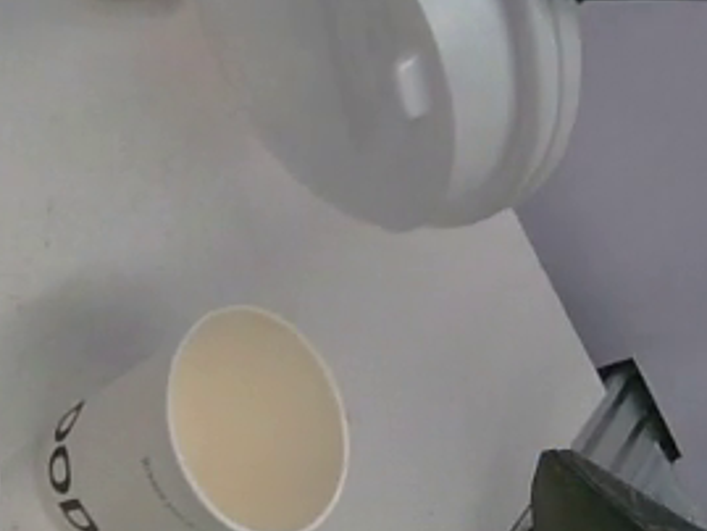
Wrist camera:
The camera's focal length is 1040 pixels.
Prompt: Which sits closer to the camera, point (603,487) or point (524,456), in this frame?
Response: point (603,487)

Prompt: Which sits closer to the camera, point (214,366) or point (229,132), in this frame?
Response: point (214,366)

Prompt: Which sits closer to the camera, point (524,277) or point (519,185), in this frame?
Response: point (519,185)

Prompt: Find the distance between point (519,185) and point (524,277). Use millimetres.
Response: 594

Prompt: In the actual world, point (229,132) is how far from point (603,487)? Use millimetres.
Response: 476

Prompt: the camera and point (639,143) less than 1000 millimeters apart?
Response: yes

Prompt: How far would I have to move to get from point (214,366) to point (639,143) in a straight line? Use millimetres.
Response: 468

